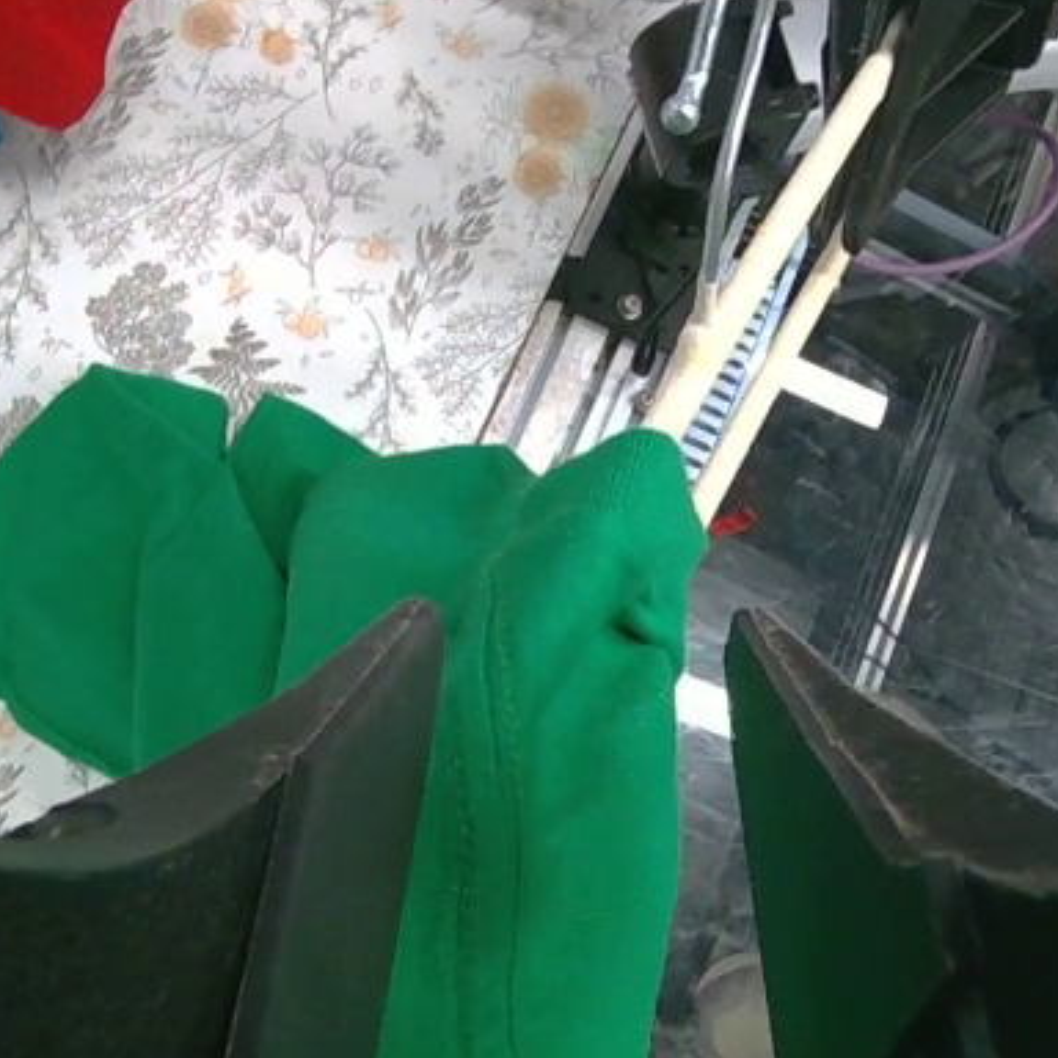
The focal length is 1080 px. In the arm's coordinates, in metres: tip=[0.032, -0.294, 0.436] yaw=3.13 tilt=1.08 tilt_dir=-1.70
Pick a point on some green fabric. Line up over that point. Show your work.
Green fabric: at (139, 577)
Going straight down, the gripper lands at: (552, 621)
Offset right in the image ≈ -0.124 m
Offset up in the image ≈ 0.042 m
Image right, in the arm's axes = (cos(yaw), sin(yaw)) = (cos(3.13), sin(3.13)) = (-1.000, 0.012)
Image up, in the arm's axes = (-sin(yaw), cos(yaw)) = (-0.012, -1.000)
Move = offset right * image right + offset up * image up = -0.124 * (-1.000, 0.012) + 0.042 * (-0.012, -1.000) = (0.123, -0.043) m
Target = tip + move = (0.032, -0.294) + (0.123, -0.043) = (0.155, -0.337) m
Length of the move = sqrt(0.123^2 + (-0.043)^2) = 0.130 m
Already lined up (within 0.02 m)? 0.130 >= 0.02, so no
